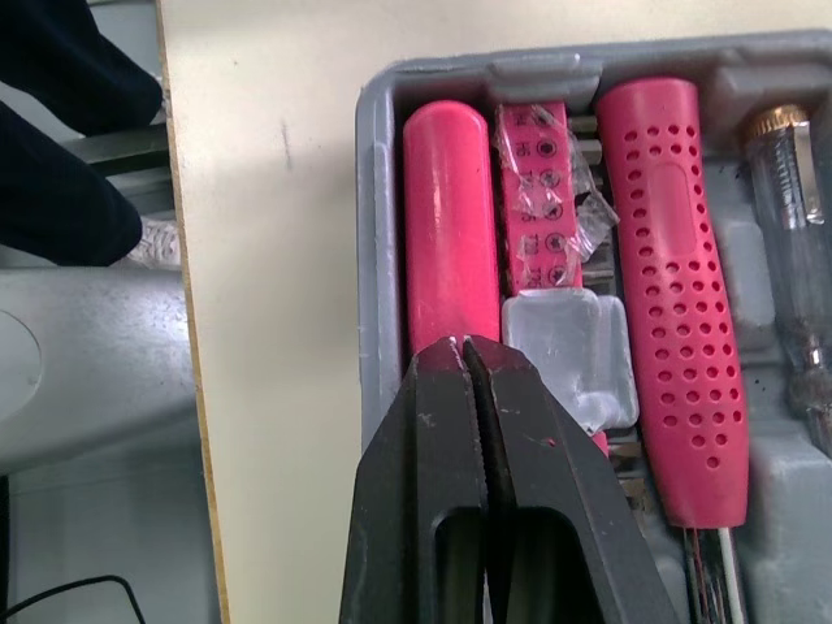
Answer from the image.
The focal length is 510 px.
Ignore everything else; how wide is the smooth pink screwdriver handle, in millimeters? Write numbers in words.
nineteen millimetres
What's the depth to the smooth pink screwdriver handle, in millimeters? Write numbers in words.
one hundred five millimetres
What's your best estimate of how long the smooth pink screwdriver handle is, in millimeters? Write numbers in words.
fifty millimetres
